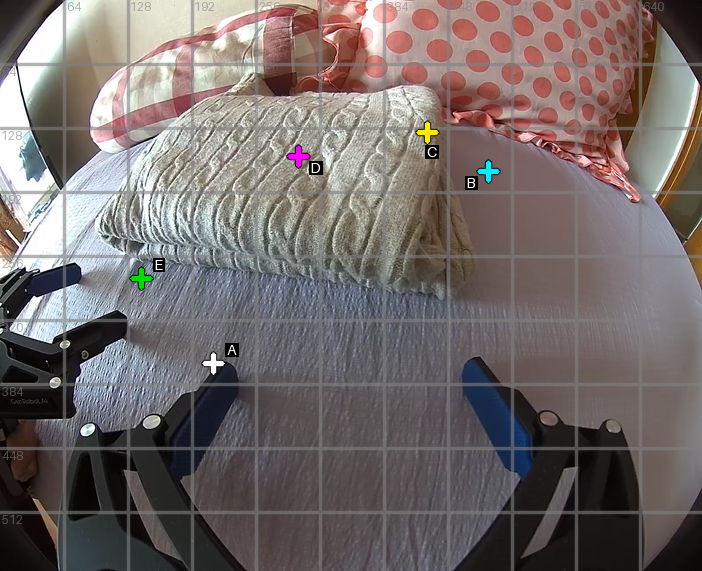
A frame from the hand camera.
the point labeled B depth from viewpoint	20 cm
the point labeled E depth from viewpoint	14 cm
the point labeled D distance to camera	11 cm
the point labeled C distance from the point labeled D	6 cm
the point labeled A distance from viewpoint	11 cm
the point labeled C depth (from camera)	12 cm
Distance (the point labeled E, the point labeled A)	9 cm
